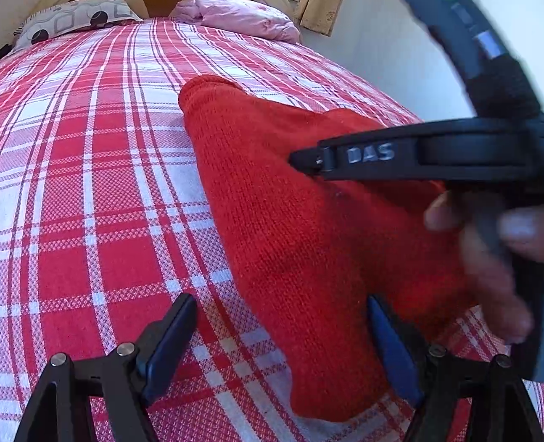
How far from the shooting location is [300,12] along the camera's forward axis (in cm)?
130.0

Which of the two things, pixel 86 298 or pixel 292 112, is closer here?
pixel 86 298

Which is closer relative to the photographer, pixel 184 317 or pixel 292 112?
pixel 184 317

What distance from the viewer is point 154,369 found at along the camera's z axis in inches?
2.54

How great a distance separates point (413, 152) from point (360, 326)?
68 millimetres

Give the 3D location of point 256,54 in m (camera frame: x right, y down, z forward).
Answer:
(-0.044, -0.446, 0.591)

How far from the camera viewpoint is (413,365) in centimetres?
6.0

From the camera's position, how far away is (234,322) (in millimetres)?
124

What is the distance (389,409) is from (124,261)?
0.17 metres

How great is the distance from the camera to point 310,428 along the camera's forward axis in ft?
0.30

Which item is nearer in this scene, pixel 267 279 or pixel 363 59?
pixel 267 279

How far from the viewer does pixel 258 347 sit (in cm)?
11.8

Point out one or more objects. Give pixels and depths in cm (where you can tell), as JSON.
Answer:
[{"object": "white wall", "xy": [382, 43], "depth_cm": 158.3}, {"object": "patterned pillow", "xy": [75, 17]}, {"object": "red knitted garment", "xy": [301, 232], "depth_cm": 10.5}, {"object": "pink pillow", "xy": [243, 15], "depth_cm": 90.1}, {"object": "red-and-white plaid bedspread", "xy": [66, 189], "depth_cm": 14.1}]

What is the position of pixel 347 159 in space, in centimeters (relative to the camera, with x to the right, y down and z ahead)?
(3.1, -2.5, 10.1)

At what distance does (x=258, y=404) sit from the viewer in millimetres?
97

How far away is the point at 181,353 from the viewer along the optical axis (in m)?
0.09

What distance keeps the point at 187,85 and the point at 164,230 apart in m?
0.16

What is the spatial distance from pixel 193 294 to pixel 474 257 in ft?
0.47
